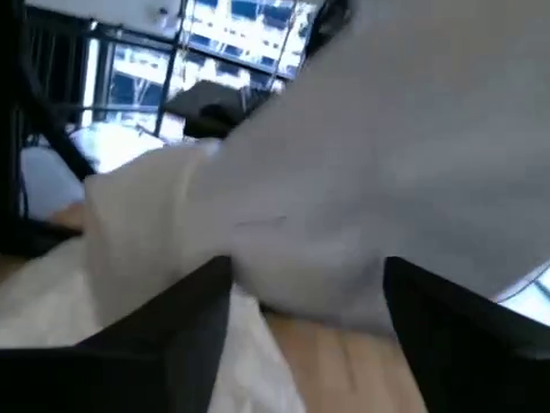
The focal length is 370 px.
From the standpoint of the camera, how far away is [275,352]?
42.3 cm

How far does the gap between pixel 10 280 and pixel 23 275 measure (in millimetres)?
16

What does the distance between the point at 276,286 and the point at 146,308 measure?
51 millimetres

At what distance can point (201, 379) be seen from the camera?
78mm

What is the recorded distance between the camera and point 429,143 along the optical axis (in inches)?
4.34

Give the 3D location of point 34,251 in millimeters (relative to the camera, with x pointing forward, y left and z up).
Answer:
(491, 321, -60)

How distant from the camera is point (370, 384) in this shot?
1.529 ft

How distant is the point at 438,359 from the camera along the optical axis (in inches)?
3.06

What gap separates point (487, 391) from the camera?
6.3 cm

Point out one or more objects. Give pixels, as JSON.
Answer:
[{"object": "cloth", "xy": [361, 149]}]

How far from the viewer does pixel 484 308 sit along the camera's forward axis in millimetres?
73

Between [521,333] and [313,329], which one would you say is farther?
[313,329]

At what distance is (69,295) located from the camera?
13.76 inches

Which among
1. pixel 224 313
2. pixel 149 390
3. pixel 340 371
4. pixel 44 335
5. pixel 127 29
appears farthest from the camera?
pixel 127 29

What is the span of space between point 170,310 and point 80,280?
0.346 m

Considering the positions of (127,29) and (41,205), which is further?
(127,29)

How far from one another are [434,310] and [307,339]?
1.509 feet

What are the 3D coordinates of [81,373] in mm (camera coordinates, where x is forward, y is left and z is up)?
(38, 20, -17)
